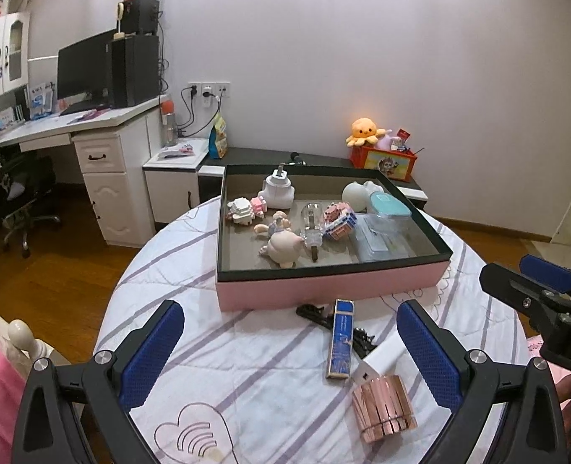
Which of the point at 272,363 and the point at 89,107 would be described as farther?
the point at 89,107

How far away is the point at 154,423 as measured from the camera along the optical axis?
149 mm

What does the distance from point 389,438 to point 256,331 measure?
16.7 centimetres

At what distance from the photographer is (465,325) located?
253 millimetres

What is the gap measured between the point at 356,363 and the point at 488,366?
0.19m

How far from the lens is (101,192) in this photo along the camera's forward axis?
103.7 cm

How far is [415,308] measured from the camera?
0.10 metres

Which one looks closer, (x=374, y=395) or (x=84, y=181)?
(x=374, y=395)

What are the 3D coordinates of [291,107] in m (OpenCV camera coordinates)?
(0.034, -0.687, 1.315)

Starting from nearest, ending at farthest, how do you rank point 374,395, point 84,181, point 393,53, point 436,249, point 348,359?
point 374,395, point 348,359, point 436,249, point 84,181, point 393,53

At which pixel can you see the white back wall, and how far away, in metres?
(378, 56), 1.103 metres

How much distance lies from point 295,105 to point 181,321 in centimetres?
141.5

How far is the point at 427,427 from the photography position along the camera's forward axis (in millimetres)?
160

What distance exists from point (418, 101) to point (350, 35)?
0.55 m

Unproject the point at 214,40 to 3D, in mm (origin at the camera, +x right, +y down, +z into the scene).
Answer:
(-386, -1024, 1069)

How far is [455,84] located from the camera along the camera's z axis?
1.13 metres

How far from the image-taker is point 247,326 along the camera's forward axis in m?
0.25

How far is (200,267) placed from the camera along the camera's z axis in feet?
0.98
